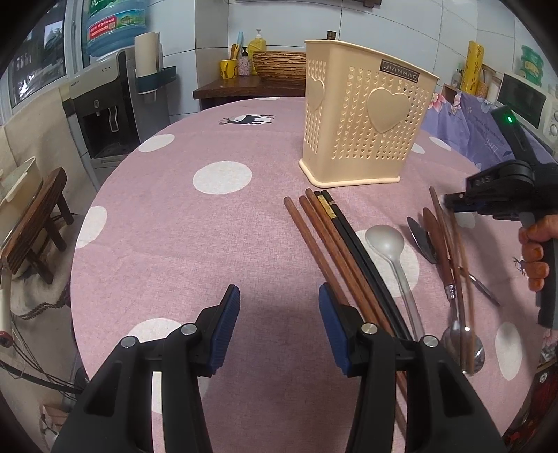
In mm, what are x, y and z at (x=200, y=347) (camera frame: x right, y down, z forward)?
(-29, 41, 66)

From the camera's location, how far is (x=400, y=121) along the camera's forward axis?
0.585ft

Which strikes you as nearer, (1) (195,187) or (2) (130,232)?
(2) (130,232)

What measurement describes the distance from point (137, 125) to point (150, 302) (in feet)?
2.515

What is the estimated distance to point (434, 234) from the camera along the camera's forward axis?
0.174 meters

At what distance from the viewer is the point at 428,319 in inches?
5.11

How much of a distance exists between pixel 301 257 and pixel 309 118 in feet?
0.479

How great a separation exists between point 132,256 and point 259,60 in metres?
0.833

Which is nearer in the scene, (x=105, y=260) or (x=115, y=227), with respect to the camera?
(x=105, y=260)

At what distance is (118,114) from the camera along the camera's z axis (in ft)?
1.663

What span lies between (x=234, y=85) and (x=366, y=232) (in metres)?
0.788

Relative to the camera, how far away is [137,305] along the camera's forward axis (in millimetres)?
130

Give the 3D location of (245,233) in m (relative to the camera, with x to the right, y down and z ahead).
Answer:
(-0.029, -0.001, 0.181)

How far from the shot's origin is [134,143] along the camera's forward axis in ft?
2.019

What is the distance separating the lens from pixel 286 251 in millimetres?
170

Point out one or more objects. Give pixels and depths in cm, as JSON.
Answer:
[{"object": "wooden-handled spoon", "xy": [450, 289], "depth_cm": 13.9}, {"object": "holder", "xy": [363, 112], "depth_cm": 16.4}, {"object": "pale spoon", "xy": [391, 247], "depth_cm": 17.4}]

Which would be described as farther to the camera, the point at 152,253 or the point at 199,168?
the point at 199,168

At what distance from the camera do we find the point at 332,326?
85mm
